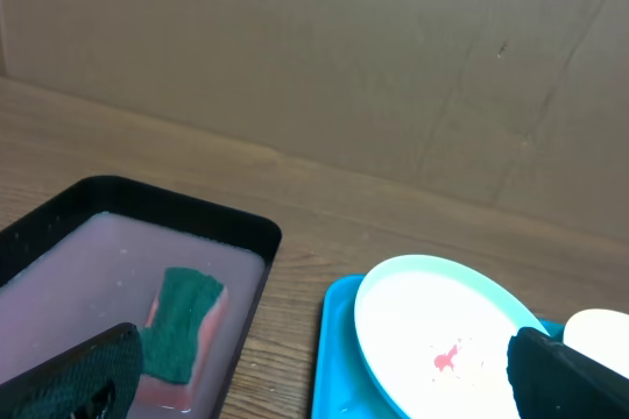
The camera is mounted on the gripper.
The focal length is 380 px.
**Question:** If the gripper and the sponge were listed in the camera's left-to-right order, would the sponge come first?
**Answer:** yes

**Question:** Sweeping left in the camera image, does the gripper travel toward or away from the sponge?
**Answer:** toward

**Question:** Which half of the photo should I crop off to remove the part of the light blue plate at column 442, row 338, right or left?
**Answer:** right

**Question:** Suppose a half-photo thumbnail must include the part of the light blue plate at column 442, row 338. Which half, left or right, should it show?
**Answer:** right

